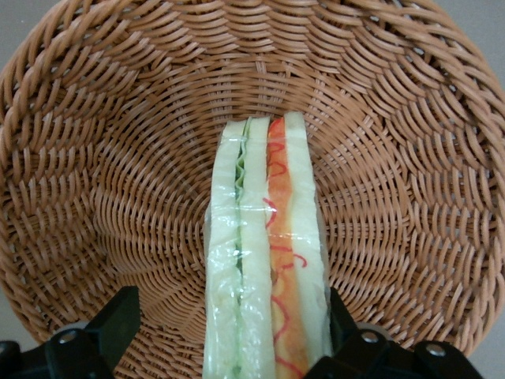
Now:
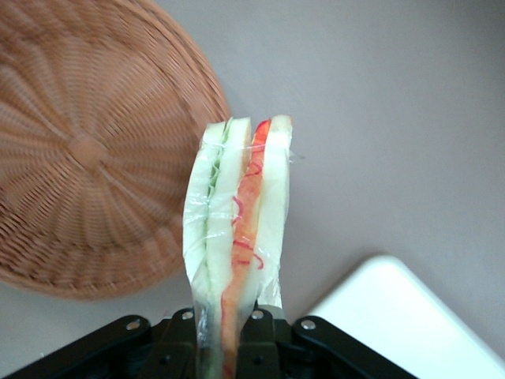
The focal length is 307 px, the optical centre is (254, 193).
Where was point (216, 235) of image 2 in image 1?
moved
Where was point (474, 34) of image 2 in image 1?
out of view
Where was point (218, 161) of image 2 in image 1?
moved
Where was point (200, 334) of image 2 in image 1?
on the gripper
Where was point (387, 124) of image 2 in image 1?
out of view
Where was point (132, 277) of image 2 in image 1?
out of view
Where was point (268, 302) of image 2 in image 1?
moved
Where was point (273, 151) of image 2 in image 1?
moved
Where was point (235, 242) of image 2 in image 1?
moved
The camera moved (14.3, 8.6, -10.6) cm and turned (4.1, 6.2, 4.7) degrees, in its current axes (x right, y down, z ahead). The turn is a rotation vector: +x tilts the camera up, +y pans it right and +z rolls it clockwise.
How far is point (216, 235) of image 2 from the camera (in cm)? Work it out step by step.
In image 1: it moved, so can't triangulate
Depth by eye ~ 13.4 cm
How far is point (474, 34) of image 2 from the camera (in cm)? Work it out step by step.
In image 1: out of view, so can't triangulate
Depth by eye ~ 31.0 cm
